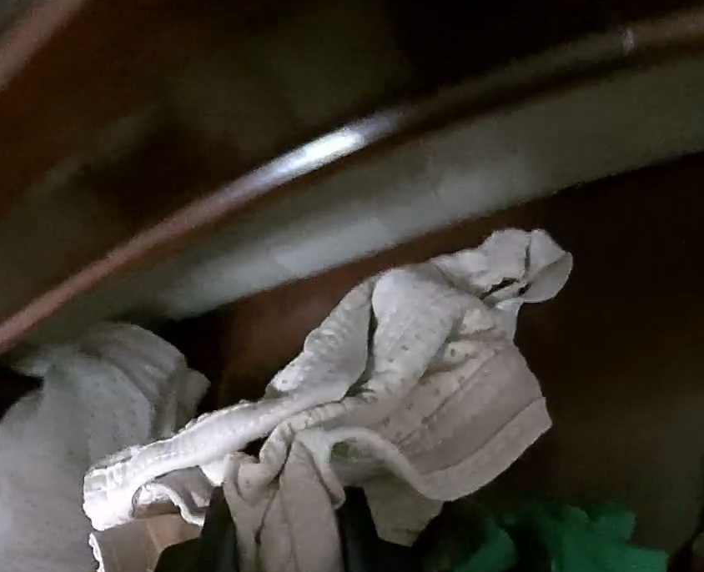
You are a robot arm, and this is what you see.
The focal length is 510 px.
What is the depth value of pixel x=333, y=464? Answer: 0.108 m
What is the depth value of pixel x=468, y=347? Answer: 0.122 m
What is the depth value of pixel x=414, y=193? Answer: 0.176 m
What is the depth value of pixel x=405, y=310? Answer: 0.125 m
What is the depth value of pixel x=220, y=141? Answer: 0.078 m
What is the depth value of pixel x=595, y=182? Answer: 0.170 m
